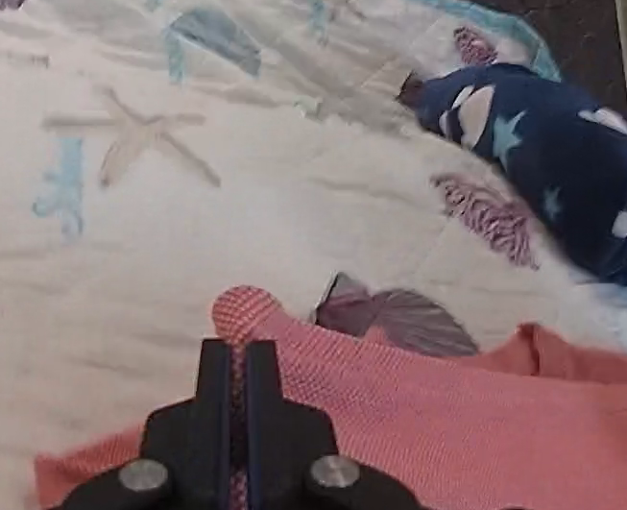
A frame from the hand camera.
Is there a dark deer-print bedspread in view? no
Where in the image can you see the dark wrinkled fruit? not in view
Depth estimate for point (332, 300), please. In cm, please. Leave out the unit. 29.4
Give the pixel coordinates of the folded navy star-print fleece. (579, 171)
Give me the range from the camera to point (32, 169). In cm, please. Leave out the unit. 27.9
